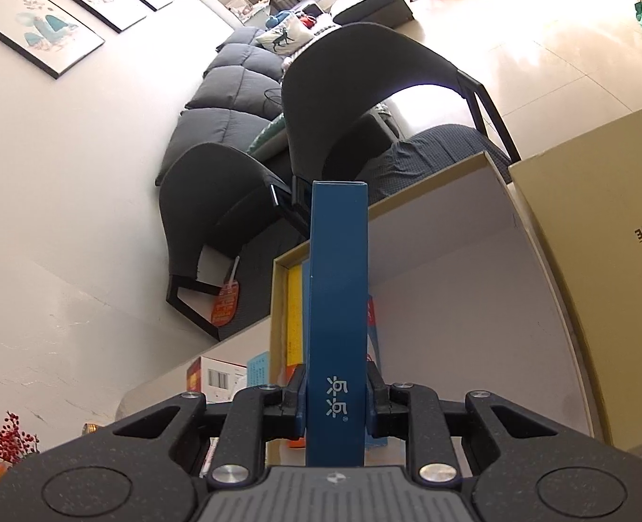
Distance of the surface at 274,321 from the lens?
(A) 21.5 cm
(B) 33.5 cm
(B) 33.5 cm
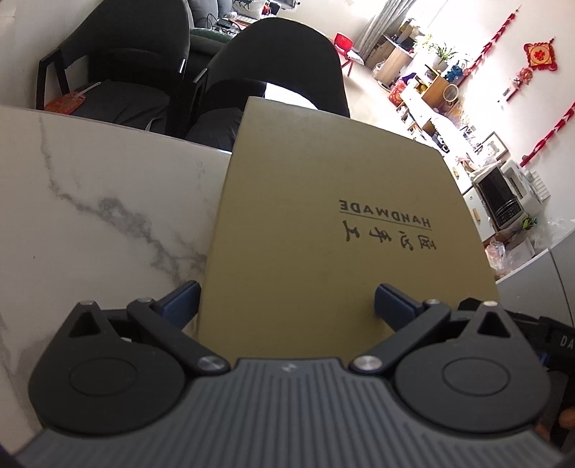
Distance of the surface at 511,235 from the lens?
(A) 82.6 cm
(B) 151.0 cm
(B) 151.0 cm
